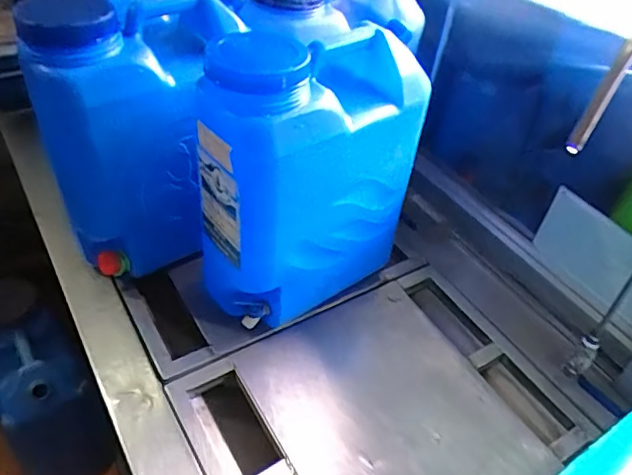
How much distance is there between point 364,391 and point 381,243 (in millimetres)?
249

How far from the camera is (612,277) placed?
986 millimetres

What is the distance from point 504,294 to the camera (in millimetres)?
1105

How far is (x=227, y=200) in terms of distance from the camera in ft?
2.319

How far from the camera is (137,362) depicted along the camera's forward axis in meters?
0.836

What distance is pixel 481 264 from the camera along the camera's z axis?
1.124m

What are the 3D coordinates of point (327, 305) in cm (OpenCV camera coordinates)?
(2.1, 11.8, 92.7)

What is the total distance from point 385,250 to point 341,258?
0.598 feet

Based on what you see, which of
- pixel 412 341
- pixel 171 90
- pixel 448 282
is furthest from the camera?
pixel 448 282

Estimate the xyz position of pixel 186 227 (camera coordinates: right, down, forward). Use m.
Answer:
(-0.219, -0.018, 0.901)

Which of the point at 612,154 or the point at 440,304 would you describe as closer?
the point at 612,154

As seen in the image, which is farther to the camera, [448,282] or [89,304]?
[448,282]

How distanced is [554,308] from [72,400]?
0.978 meters

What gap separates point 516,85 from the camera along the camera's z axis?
42.38 inches

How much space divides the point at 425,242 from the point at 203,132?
0.552m

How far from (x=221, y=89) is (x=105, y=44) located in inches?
7.88

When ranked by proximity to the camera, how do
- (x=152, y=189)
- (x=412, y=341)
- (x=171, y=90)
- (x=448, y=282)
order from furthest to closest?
(x=448, y=282), (x=412, y=341), (x=152, y=189), (x=171, y=90)

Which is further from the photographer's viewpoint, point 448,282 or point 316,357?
point 448,282

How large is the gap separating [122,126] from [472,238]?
744 millimetres

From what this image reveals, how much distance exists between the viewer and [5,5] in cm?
104.2

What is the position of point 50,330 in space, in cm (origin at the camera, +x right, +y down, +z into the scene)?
(-57.2, 20.0, 115.3)

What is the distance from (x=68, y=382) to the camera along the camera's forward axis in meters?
1.111

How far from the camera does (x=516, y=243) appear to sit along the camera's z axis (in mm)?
1061
